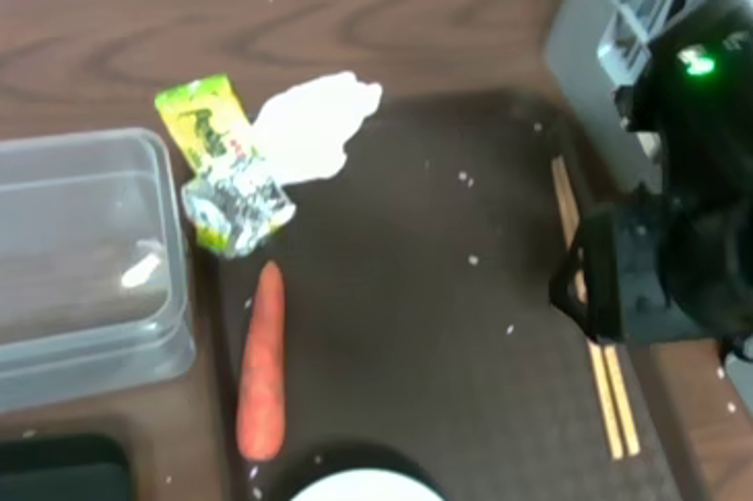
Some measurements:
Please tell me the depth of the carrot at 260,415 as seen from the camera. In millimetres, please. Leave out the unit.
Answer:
405
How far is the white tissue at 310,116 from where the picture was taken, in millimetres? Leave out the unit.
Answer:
498
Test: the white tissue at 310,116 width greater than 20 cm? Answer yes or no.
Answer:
no
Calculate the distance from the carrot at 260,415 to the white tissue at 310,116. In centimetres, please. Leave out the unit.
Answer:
23.2
